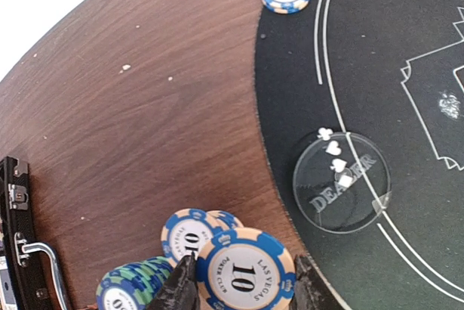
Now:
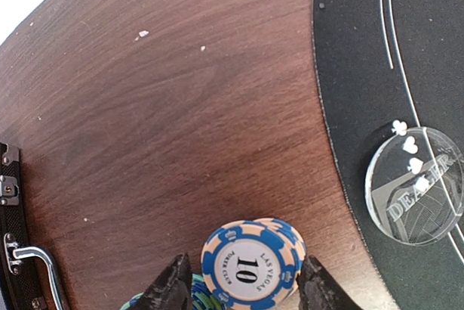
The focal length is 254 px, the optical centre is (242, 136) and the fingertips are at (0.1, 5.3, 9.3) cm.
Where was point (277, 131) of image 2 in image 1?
[223, 142]
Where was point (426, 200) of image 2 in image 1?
[349, 194]
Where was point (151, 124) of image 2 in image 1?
[131, 140]
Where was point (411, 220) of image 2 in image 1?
[334, 211]
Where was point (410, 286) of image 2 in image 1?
[344, 272]
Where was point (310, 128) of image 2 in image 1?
[249, 139]
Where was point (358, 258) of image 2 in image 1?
[292, 244]
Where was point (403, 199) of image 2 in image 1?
[325, 193]
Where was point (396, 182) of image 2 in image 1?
[319, 179]
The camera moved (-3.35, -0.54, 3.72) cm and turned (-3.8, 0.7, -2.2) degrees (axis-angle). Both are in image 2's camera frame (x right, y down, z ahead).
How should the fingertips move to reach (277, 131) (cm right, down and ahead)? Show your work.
In image 1: (223, 142)
Lens distortion: small
With the camera's turn undone = (223, 142) rotated by (3.8, -0.7, 2.2) degrees = (220, 124)
Parallax in x = 220 - 277 = -57 px
Pixels from centre = 220 - 242 = -22 px
Depth = (focal length * move right - pixels from centre * move ahead) / parallax = (254 * (-3.35) - (-22) * 3.72) / (-57) = (-850.9 - (-81.84)) / (-57) = -769.06 / (-57) = 13.5 cm
Right of the camera = (x - centre x) * depth / focal length = (277 - 242) * 13.5 / 254 = 1.9 cm
Down from the camera = (y - centre y) * depth / focal length = (131 - 136) * 13.5 / 254 = -0.3 cm
From the fingertips = (right, down, depth) - fingertips = (1.9, -0.3, 13.5) - (0.1, 5.3, 9.3) = (1.8, -5.6, 4.2) cm
Between the fingers? no
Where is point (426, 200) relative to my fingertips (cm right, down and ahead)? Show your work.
In image 1: (349, 194)
Lens distortion: too large to triangulate
Depth by eye ≈ 10.4 cm
Right of the camera ≈ 9.4 cm
Down from the camera ≈ 3.3 cm
From the fingertips = (right, down, depth) - fingertips = (9.4, 3.3, 10.4) - (0.1, 5.3, 9.3) = (9.3, -2.0, 1.1) cm
Between the fingers? no
